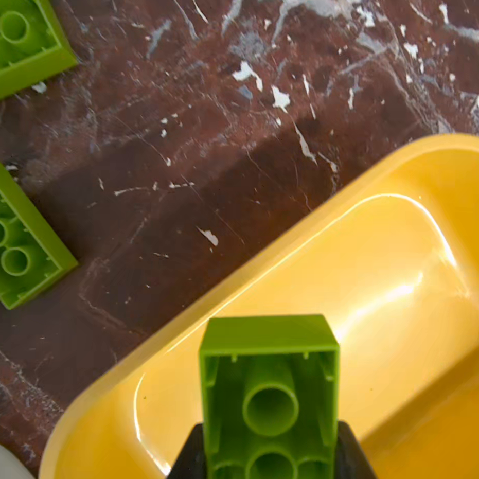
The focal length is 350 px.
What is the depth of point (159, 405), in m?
0.198
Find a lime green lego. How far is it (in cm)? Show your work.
Location: (269, 360)
Endpoints: (203, 436), (336, 436)
Apparent size = 336 - 203 = 133 px
Physical size ≈ 2.9 cm
Depth = focal length × physical size / apparent size = 350 × 2.9 / 133 = 7.6 cm
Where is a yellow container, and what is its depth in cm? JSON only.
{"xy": [433, 262], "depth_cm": 20.9}
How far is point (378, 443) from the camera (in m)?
0.213
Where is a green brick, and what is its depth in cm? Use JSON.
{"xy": [1, 236], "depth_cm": 17.1}
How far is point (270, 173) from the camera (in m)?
0.199
